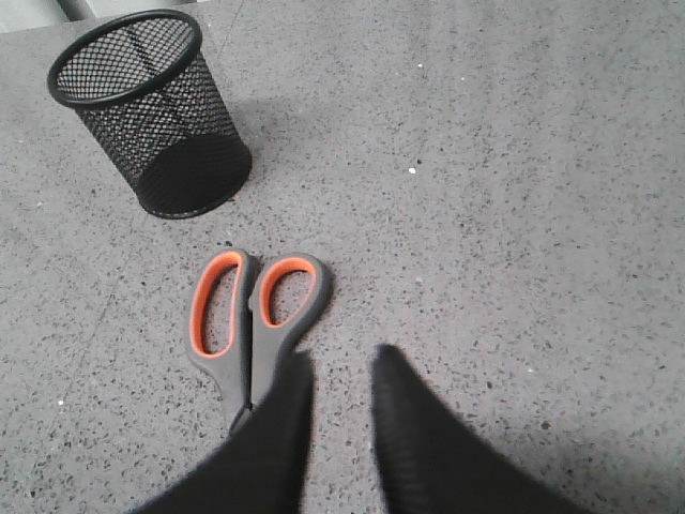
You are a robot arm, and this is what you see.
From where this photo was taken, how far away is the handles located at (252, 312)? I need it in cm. 27.7 cm
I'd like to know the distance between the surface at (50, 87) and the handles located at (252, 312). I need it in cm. 16.4 cm
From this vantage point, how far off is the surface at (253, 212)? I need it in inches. 13.1 in
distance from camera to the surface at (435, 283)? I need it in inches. 10.7 in
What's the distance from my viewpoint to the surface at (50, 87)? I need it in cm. 28.7 cm
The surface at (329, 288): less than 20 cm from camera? No
